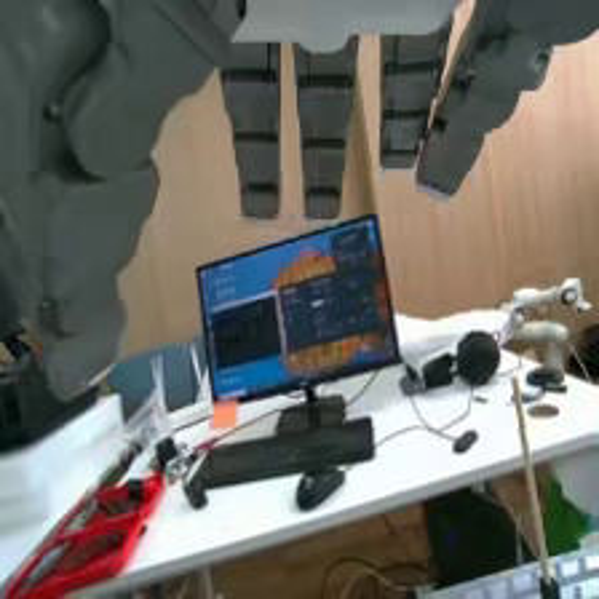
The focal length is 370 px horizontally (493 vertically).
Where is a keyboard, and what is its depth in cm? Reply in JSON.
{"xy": [351, 442], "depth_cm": 83.5}
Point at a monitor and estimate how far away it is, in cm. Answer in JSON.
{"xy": [314, 308], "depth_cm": 103.7}
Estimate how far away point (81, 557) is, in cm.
71.3
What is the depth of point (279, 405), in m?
1.204
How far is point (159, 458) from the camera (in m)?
1.006
